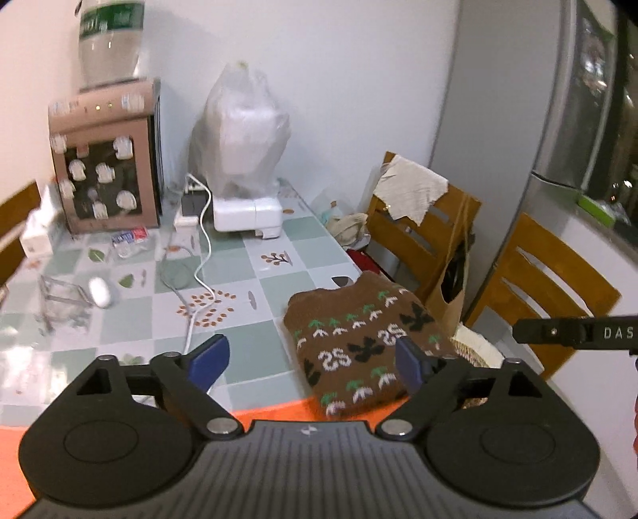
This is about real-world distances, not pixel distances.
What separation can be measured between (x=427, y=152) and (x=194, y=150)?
0.931 meters

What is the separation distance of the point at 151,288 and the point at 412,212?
82.9cm

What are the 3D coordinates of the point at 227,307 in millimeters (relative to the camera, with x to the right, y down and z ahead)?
(-140, 66, 478)

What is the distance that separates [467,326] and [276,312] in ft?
2.524

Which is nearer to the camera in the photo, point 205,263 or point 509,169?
point 205,263

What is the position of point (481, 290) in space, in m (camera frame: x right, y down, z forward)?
(0.616, 0.080, 0.953)

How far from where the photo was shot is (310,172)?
101.6 centimetres

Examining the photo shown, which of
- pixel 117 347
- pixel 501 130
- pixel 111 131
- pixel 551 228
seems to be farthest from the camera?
pixel 551 228

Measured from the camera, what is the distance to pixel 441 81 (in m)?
0.947

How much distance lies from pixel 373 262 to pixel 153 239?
702 mm

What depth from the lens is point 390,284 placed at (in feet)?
1.515

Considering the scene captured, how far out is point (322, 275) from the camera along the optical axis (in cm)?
57.6

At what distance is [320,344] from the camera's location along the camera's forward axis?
374 millimetres

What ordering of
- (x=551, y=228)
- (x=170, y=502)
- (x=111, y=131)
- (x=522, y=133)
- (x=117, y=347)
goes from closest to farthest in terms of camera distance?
(x=170, y=502) → (x=117, y=347) → (x=111, y=131) → (x=522, y=133) → (x=551, y=228)

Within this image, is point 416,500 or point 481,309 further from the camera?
point 481,309

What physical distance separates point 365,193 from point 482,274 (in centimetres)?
56.5

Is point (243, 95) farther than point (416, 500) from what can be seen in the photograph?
Yes

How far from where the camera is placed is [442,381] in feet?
0.257

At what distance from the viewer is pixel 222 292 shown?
507 mm

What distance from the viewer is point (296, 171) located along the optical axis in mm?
995

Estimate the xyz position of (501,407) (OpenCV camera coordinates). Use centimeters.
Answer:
(4.9, 3.6, 5.9)

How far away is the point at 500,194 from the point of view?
34.53 inches

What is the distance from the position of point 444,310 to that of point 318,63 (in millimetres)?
838
